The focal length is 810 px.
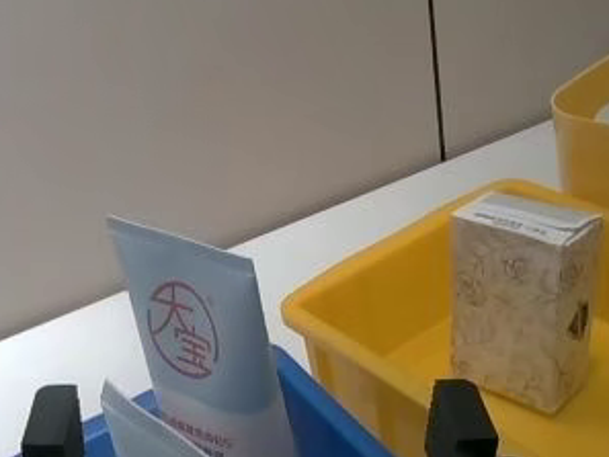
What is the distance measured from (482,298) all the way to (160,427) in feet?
0.824

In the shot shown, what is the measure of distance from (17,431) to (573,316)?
30.5cm

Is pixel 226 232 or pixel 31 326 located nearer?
pixel 31 326

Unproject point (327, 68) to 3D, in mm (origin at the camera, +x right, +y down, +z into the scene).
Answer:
(15, -118, 624)

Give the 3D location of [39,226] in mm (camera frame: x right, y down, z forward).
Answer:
(-177, -2, 529)

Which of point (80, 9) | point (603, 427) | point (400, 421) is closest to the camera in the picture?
point (400, 421)

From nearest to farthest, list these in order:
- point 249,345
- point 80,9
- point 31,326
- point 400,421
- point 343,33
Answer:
point 249,345
point 400,421
point 80,9
point 31,326
point 343,33

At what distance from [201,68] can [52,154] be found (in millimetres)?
119

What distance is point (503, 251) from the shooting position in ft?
1.253

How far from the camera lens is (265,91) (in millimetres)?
598

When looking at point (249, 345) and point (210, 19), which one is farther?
point (210, 19)

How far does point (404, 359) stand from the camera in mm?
471

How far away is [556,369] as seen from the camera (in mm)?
393

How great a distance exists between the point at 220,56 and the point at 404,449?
0.314m

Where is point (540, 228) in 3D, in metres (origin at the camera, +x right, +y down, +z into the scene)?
(0.104, 0.001, 0.370)

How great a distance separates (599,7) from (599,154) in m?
0.420

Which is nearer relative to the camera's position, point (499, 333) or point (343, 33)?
point (499, 333)

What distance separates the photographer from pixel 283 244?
0.622 m

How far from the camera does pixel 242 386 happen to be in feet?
0.878

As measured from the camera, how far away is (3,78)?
48.1cm

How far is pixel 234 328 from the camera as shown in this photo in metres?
0.260

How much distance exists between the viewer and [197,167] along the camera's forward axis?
23.14 inches

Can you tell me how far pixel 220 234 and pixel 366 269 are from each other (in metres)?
0.202
